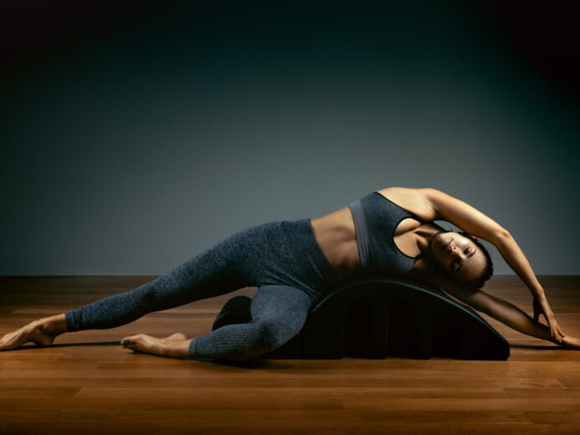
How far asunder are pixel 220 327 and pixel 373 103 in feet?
8.59

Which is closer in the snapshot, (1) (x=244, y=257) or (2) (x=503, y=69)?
(1) (x=244, y=257)

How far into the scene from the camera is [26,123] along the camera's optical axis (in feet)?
14.4

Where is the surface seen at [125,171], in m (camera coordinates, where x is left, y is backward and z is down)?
(1.31, -4.40, -0.37)

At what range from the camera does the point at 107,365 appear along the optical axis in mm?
2258

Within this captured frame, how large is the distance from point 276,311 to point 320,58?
8.86ft

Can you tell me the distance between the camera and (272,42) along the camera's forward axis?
434cm

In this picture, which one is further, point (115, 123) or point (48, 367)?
point (115, 123)

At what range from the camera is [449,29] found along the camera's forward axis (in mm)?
4318

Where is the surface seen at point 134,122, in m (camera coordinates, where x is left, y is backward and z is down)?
(1.24, -4.38, -0.76)

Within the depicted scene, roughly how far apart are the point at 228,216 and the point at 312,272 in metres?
2.14

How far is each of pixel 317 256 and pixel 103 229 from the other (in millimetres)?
2621

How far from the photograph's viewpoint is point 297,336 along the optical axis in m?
2.34

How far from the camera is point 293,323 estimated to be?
2193mm

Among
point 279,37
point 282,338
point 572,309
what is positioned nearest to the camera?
point 282,338

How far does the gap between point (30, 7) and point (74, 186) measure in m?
1.44

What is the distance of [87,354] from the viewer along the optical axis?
243cm

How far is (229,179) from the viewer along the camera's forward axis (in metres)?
4.41

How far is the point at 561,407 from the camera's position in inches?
72.8

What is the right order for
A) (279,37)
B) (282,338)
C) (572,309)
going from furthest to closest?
(279,37) > (572,309) > (282,338)

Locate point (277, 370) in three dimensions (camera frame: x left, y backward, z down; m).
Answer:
(0.05, -2.21, 0.61)

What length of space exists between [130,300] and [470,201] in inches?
118
